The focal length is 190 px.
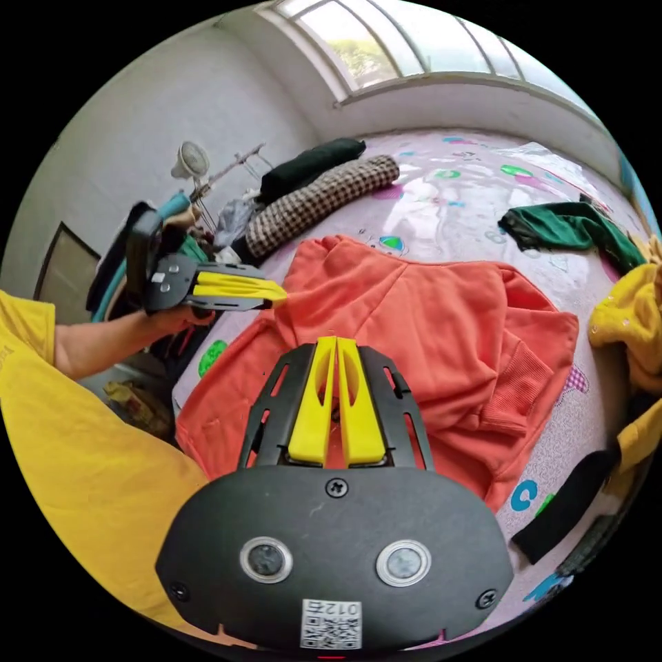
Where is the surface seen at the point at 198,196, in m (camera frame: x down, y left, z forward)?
(-0.864, 0.823, 0.825)

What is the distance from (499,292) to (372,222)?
0.39 meters

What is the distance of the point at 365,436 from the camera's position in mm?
65

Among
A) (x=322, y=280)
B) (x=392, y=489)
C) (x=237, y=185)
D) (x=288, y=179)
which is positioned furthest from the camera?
(x=237, y=185)

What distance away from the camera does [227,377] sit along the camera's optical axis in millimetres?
401

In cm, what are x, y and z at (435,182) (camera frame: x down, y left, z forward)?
(-51.0, -34.3, 46.1)

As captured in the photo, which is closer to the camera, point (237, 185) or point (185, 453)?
point (185, 453)

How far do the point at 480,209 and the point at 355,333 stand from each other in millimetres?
478

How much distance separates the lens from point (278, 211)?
576 millimetres

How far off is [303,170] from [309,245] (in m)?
0.66

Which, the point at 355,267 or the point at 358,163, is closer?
the point at 355,267

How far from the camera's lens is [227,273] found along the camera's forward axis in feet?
0.59

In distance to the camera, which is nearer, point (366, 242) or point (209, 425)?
point (209, 425)

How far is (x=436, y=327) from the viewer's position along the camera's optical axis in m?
0.22

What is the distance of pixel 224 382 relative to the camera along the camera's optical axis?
0.40 m

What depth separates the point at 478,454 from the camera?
162mm

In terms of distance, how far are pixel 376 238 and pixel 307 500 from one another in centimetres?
49.6

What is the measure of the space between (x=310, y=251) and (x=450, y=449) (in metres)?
0.46

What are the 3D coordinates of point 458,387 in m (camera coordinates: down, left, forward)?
(0.054, -0.136, 0.176)

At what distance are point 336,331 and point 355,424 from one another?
0.643ft

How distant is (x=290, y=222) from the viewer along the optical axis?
54.2 centimetres

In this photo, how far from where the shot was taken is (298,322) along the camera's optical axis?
298 millimetres

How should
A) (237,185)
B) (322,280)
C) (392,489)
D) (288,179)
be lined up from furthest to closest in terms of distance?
1. (237,185)
2. (288,179)
3. (322,280)
4. (392,489)
